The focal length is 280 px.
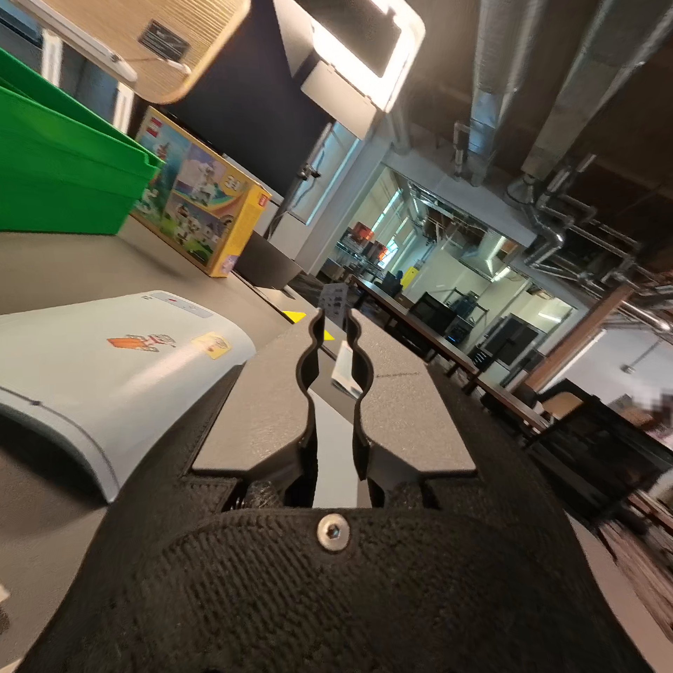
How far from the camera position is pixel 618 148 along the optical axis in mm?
2960

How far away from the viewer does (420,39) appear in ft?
1.422

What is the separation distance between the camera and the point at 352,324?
0.399ft

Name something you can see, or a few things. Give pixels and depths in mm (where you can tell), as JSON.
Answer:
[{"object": "bright light panel", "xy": [349, 54]}, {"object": "wooden board", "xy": [145, 40], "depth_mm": 411}, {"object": "black crate", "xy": [600, 455], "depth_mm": 1498}]

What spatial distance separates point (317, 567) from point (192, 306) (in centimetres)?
26.7

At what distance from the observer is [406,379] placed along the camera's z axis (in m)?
0.089

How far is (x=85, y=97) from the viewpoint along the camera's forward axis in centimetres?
207.6

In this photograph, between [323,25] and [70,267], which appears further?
[323,25]

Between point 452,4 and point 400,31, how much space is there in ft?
11.525

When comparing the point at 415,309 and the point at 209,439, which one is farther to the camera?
the point at 415,309

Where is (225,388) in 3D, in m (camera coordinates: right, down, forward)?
(-0.034, 0.016, 0.087)

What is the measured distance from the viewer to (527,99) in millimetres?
3146

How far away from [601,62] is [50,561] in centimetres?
328.8

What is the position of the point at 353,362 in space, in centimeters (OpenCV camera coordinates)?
(0.7, 1.0, 10.8)

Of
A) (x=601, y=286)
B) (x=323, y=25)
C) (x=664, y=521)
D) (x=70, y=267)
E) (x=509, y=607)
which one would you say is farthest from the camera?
(x=601, y=286)

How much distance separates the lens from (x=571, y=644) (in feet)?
0.127

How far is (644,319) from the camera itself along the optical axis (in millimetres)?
4026

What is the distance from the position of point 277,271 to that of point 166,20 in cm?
38.8
